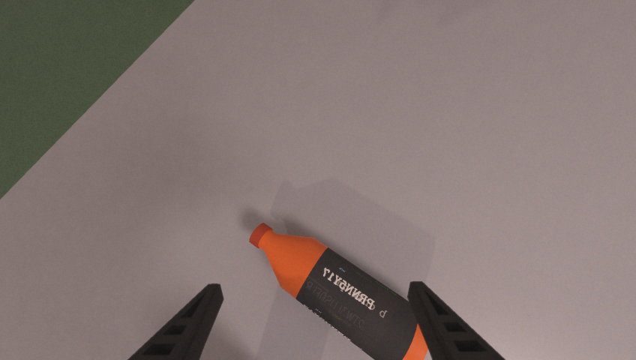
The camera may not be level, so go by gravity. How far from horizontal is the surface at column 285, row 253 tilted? roughly 27 deg
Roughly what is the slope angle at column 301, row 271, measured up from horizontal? roughly 3 deg
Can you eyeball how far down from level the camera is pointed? roughly 71 deg
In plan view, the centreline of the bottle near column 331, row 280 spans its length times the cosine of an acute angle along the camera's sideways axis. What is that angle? roughly 33 deg
